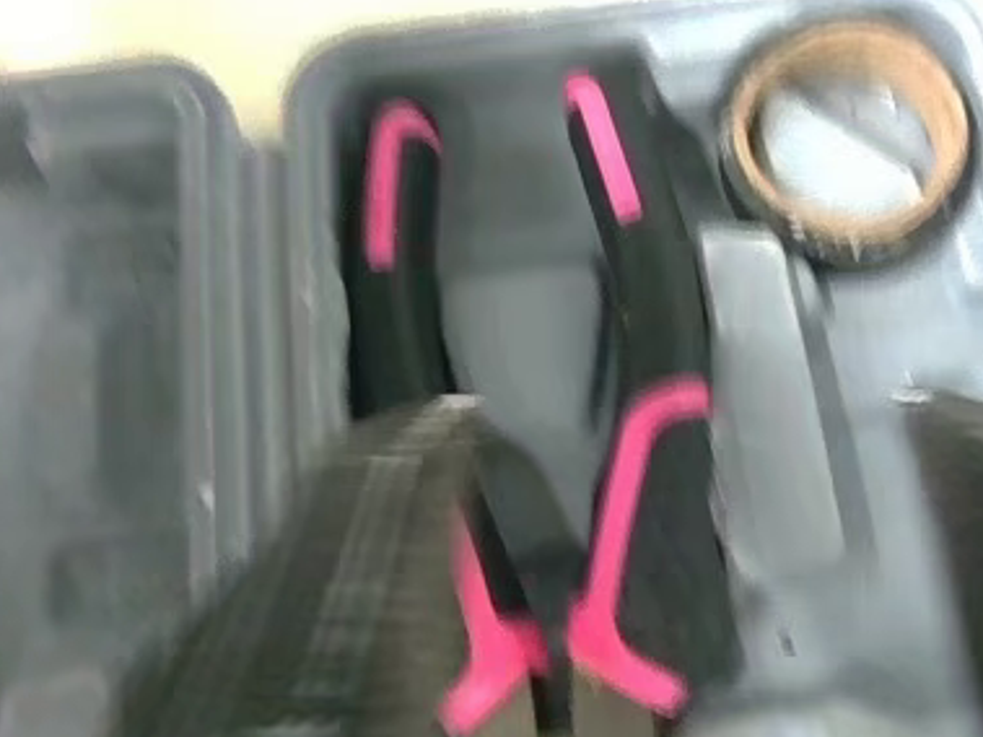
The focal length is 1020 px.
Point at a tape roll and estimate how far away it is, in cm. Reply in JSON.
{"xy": [875, 53], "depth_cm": 15.9}
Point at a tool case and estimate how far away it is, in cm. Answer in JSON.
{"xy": [102, 351], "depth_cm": 15.2}
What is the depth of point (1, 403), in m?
0.154
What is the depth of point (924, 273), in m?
0.152
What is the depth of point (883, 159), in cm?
15.6
